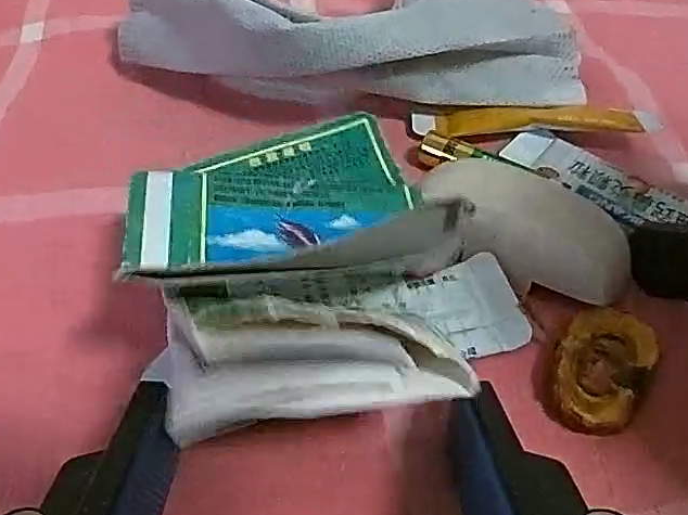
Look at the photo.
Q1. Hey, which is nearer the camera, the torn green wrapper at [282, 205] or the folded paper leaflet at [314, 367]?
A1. the folded paper leaflet

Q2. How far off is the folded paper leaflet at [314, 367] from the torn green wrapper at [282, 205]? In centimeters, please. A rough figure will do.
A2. 4cm

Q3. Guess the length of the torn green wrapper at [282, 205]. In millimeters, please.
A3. 61mm

